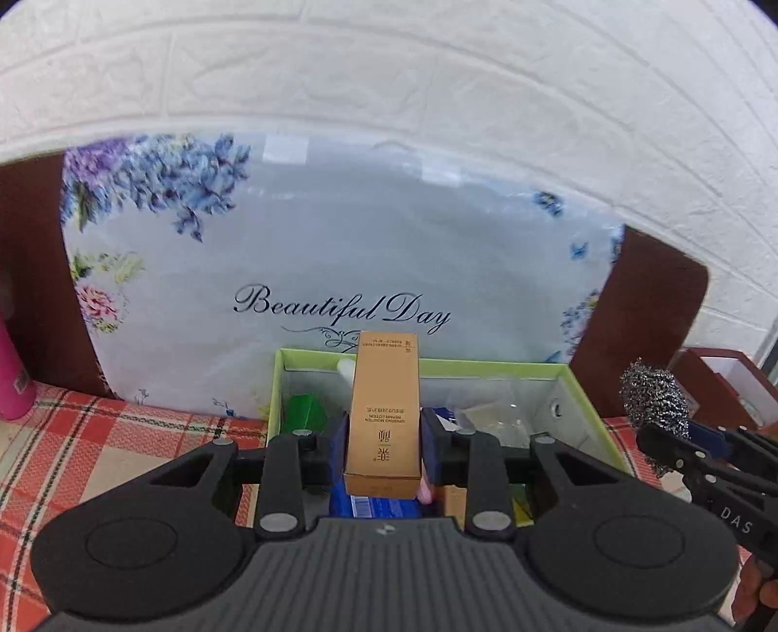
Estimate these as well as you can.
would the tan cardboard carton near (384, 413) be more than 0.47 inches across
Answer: Yes
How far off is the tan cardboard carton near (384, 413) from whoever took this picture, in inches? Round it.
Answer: Looking through the camera, the tan cardboard carton near (384, 413) is about 5 inches away.
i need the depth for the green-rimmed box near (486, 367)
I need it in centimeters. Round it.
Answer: Looking through the camera, the green-rimmed box near (486, 367) is about 32 centimeters away.
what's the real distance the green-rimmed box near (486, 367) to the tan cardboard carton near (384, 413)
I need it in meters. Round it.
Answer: The actual distance between the green-rimmed box near (486, 367) and the tan cardboard carton near (384, 413) is close to 0.21 meters.
